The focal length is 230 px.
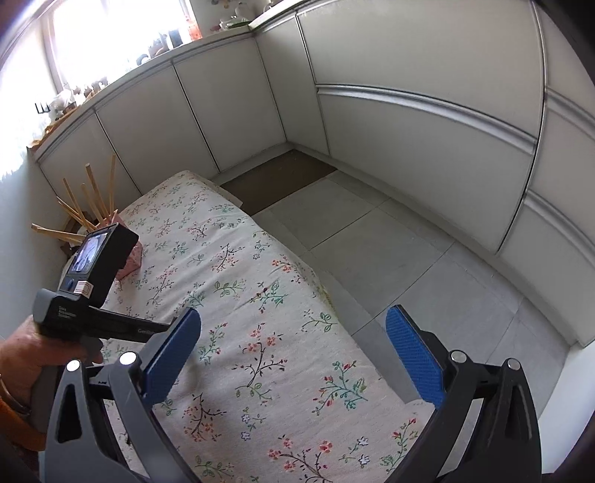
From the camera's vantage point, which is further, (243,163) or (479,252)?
(243,163)

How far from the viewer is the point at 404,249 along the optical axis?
62.0cm

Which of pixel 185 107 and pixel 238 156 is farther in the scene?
pixel 238 156

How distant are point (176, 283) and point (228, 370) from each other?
16.6 cm

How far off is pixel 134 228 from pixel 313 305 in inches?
19.38

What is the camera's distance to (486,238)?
0.43 m

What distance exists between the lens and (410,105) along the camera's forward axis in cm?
43.0

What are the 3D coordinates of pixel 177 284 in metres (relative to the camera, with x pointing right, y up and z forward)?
(-0.171, -0.056, 0.306)

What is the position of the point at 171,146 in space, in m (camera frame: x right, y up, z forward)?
(-0.560, 0.459, 0.875)

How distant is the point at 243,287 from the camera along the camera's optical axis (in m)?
0.27

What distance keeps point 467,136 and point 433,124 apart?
94mm

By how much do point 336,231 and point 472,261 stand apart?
17.74 inches

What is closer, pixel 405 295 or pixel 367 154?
pixel 405 295

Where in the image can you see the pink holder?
[132, 260]

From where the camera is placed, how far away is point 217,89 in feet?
2.71

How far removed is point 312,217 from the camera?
812 millimetres

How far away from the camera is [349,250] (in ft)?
2.21

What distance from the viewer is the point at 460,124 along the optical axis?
1.113 feet
